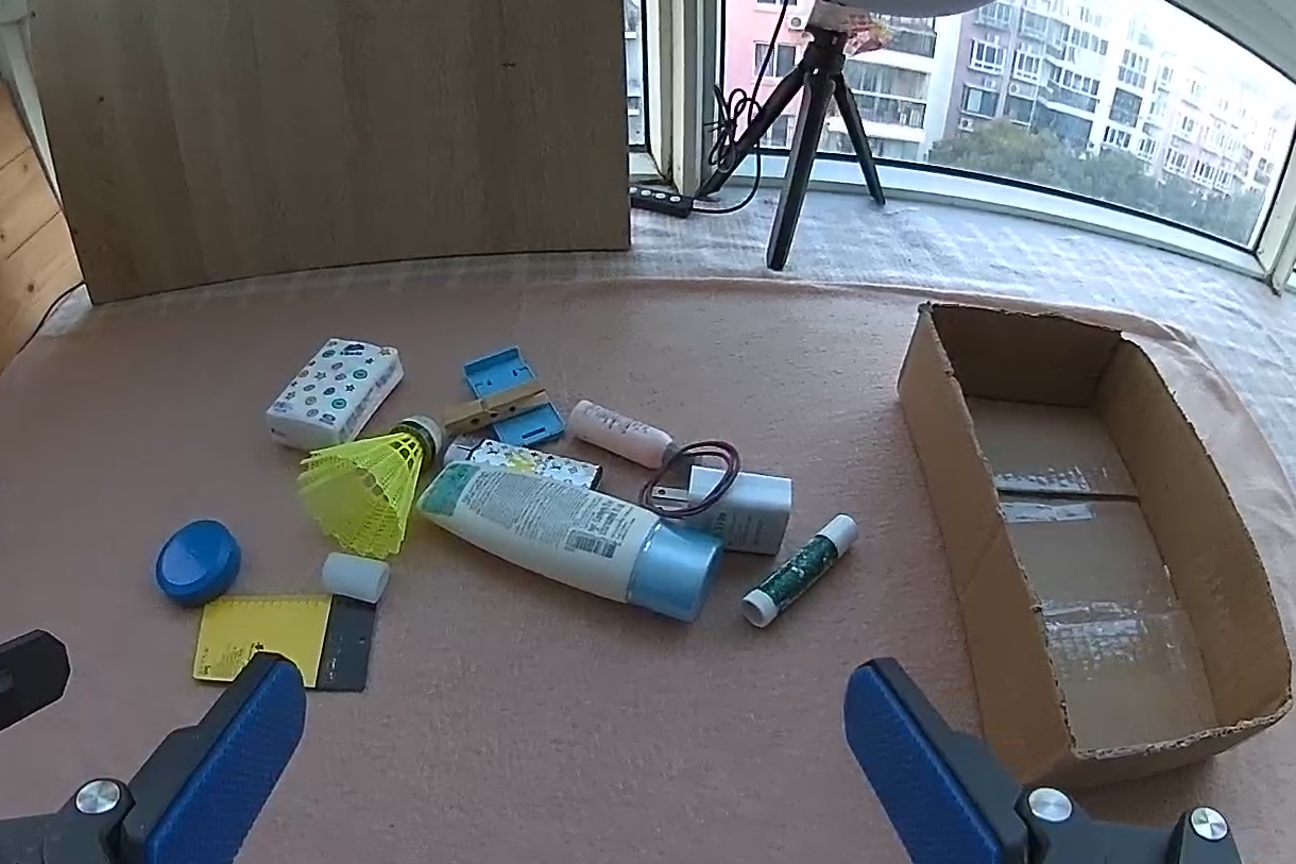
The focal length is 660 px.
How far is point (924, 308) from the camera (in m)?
0.312
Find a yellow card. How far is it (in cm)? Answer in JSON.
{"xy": [288, 624], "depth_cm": 28.7}
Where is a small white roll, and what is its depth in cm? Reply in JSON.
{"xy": [346, 576], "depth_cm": 29.2}
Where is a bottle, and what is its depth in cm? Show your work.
Pixel: (582, 538)
Edges: (551, 579), (584, 487)
Size in pixels = √((584 − 551)² + (579 − 487)²) = 98 px
Actual size ≈ 4.3 cm
Distance = focal length × actual size ÷ size in pixels = 660 × 4.3 ÷ 98 = 29.0 cm
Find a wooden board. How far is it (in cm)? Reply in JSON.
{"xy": [335, 38], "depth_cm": 39.1}
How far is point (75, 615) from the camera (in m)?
0.293
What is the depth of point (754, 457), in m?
0.338
